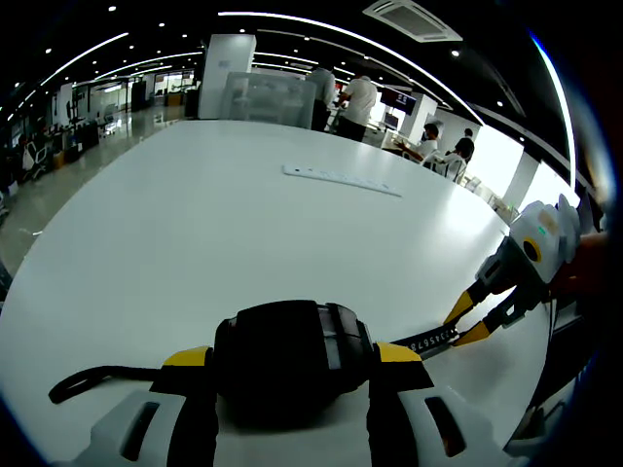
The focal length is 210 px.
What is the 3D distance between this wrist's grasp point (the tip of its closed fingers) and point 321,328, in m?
0.05

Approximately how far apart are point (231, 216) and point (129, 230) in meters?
0.13

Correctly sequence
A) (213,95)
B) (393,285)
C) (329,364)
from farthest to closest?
(213,95)
(393,285)
(329,364)

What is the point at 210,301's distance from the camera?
15.8 cm

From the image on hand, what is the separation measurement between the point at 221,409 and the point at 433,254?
347 millimetres

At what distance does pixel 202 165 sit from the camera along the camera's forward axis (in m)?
0.34

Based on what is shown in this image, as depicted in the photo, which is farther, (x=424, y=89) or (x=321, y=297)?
(x=424, y=89)

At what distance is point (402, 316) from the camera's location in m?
0.19

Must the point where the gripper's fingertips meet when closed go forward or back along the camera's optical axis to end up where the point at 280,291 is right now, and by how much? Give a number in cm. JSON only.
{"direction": "forward", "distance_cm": 6.8}

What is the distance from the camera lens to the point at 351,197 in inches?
14.23

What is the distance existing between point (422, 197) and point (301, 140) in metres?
0.41

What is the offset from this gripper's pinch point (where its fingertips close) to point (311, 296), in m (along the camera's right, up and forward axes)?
(0.007, 0.012, 0.071)

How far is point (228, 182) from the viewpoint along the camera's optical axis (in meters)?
0.31

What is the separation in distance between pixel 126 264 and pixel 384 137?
3995 millimetres

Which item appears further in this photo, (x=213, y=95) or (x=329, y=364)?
(x=213, y=95)

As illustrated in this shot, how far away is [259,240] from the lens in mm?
225

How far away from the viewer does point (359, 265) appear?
232 mm

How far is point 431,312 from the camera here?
199 millimetres

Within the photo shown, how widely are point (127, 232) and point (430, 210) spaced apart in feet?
1.96

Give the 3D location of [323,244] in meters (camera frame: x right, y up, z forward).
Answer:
(0.027, 0.001, 0.245)

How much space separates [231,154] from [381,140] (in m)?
3.66

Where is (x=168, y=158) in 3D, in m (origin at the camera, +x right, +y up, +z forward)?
(-0.278, 0.185, 0.344)

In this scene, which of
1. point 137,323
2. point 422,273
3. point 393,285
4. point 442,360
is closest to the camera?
point 137,323

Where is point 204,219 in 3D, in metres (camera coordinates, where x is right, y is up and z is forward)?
(-0.116, 0.032, 0.231)

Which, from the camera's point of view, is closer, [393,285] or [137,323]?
[137,323]

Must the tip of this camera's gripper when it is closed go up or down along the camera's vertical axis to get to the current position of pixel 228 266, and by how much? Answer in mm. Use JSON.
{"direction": "up", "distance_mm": 39}

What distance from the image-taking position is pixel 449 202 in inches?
22.31
